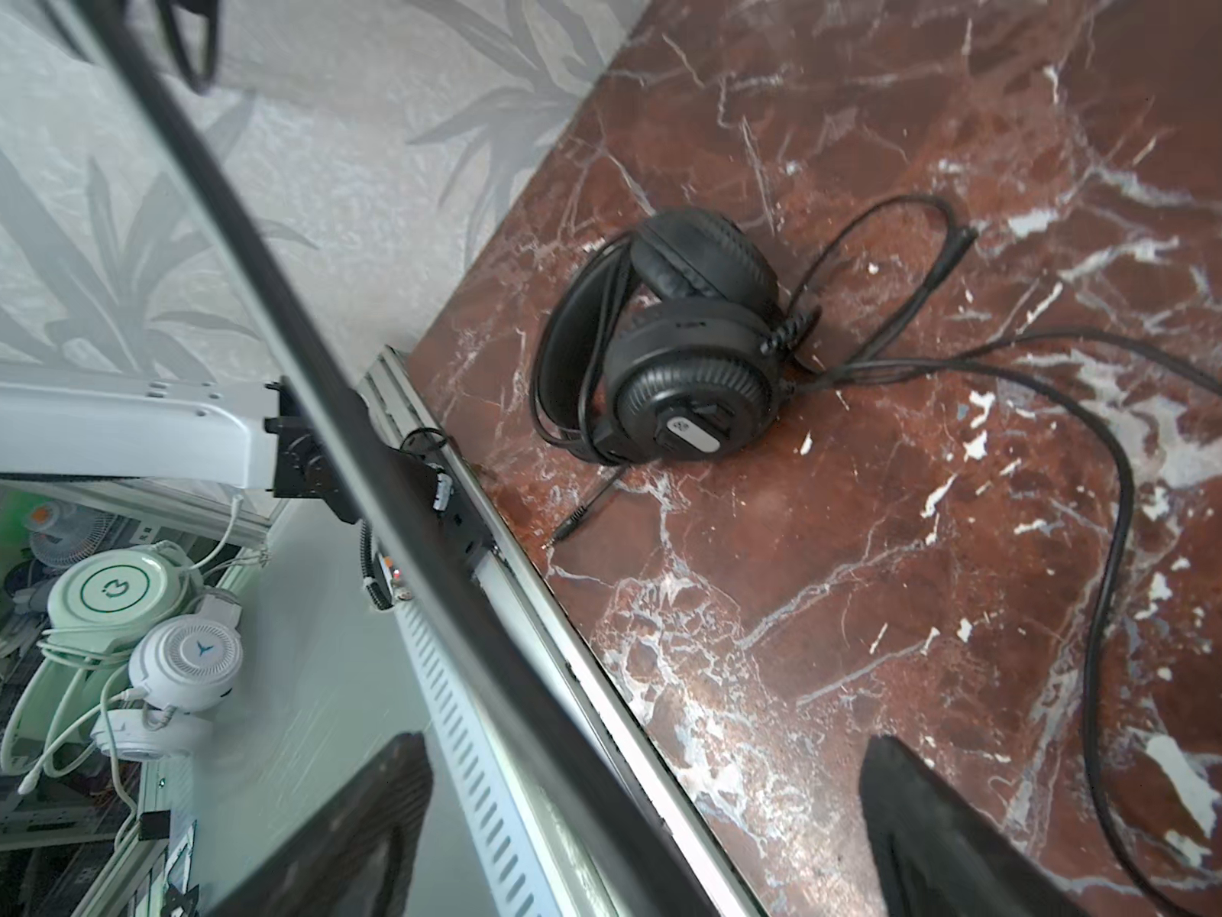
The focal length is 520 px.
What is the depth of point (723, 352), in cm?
26.1
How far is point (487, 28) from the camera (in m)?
0.621
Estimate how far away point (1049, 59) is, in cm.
30.4
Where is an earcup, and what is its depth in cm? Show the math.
Location: (693, 256)
Edge pixels: (632, 243), (775, 275)
Size in the image = √((775 − 632)² + (275 − 243)²) = 147 px
Physical size ≈ 8.5 cm
Distance from the camera = focal length × physical size ÷ size in the image = 520 × 8.5 ÷ 147 = 30.1 cm
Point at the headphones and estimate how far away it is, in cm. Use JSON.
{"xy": [689, 367], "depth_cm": 26.2}
